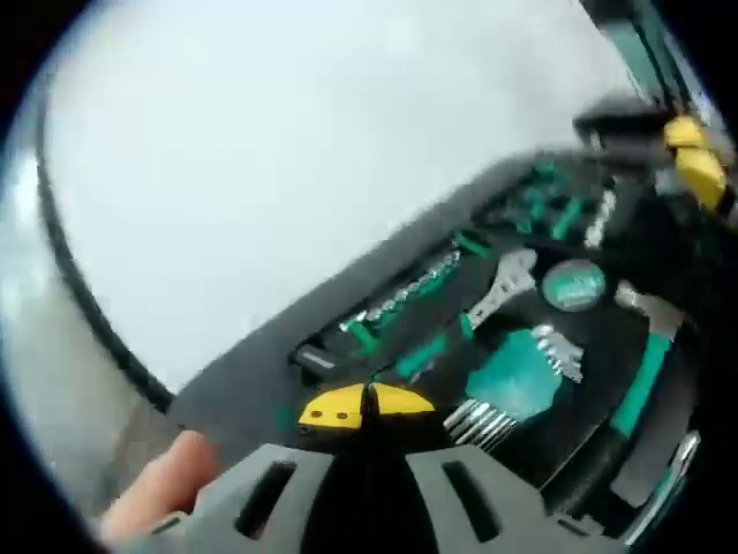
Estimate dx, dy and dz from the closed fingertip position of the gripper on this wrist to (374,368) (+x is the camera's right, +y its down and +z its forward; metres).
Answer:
(0.003, 0.021, 0.058)

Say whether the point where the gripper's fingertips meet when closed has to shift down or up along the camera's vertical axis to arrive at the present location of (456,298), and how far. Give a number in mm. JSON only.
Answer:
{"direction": "up", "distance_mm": 32}

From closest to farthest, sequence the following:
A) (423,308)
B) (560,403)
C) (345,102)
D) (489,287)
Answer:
(560,403)
(489,287)
(423,308)
(345,102)

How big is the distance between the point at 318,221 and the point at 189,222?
0.275 m

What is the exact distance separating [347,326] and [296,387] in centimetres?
8.4

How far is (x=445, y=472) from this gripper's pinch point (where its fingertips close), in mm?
79

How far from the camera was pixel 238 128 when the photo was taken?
1.192 feet

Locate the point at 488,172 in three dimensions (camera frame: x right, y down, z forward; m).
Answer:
(0.301, -0.275, 0.552)

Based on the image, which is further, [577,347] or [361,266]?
[361,266]

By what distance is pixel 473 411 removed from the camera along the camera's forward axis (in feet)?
0.376

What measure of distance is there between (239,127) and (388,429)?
1.737ft

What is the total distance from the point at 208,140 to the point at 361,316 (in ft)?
1.490

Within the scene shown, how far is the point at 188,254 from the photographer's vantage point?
0.391 m

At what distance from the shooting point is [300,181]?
44.5 cm

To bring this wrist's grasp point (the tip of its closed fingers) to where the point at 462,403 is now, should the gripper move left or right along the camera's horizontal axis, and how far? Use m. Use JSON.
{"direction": "right", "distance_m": 0.054}

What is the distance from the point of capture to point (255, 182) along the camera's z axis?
411 mm

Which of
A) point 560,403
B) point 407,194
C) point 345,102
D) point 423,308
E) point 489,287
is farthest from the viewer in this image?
point 407,194

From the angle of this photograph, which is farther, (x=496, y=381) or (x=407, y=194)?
(x=407, y=194)

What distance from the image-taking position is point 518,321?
0.147 m

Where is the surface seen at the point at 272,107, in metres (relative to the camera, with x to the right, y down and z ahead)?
(-0.204, -0.341, 0.376)

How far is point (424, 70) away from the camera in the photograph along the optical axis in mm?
455

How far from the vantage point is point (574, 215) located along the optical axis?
200mm

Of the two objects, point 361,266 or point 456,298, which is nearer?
point 456,298

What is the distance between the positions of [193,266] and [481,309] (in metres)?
0.507

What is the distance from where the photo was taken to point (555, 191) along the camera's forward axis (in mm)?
263

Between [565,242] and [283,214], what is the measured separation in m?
0.461

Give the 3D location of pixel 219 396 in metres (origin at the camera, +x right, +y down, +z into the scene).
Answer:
(-0.247, 0.190, 0.300)
